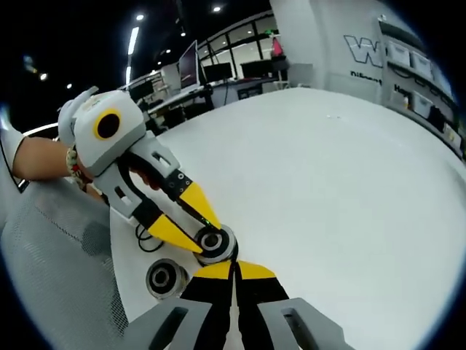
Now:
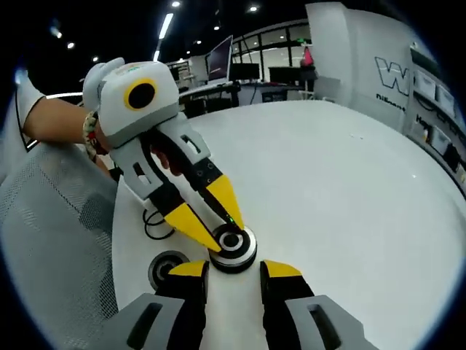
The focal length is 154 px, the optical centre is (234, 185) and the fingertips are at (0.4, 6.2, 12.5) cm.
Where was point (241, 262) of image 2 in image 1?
[223, 259]
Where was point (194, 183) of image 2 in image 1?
[170, 194]
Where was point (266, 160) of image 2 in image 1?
[240, 158]
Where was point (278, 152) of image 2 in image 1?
[252, 148]
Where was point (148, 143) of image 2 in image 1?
[125, 165]
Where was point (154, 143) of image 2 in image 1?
[131, 164]
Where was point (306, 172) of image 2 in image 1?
[282, 162]
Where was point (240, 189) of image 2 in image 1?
[217, 190]
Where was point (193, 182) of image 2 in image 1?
[169, 194]
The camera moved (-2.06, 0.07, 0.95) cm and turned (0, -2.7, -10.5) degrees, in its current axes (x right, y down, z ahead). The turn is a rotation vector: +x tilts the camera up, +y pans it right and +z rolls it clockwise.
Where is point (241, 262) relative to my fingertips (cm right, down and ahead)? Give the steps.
In image 1: (223, 259)
Lens distortion: too large to triangulate
Depth by eye: about 11.0 cm
Right of the camera: about 0.5 cm
Down from the camera: about 6.0 cm
From the fingertips = (right, down, depth) - fingertips = (0.5, 6.0, 11.0) - (0.4, 6.2, 12.5) = (0.1, -0.2, -1.5) cm
Is that point where the fingertips would close? yes
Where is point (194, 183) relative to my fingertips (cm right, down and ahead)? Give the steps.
In image 1: (170, 194)
Lens distortion: too large to triangulate
Depth by eye: about 13.2 cm
Right of the camera = (x - centre x) * depth / focal length = (194 - 234) * 13.2 / 154 = -3.4 cm
Down from the camera = (y - centre y) * depth / focal length = (183 - 185) * 13.2 / 154 = -0.2 cm
From the fingertips = (right, down, depth) - fingertips = (-3.4, -0.2, 13.2) - (0.4, 6.2, 12.5) = (-3.8, -6.4, 0.7) cm
Is that point where the fingertips would close? no
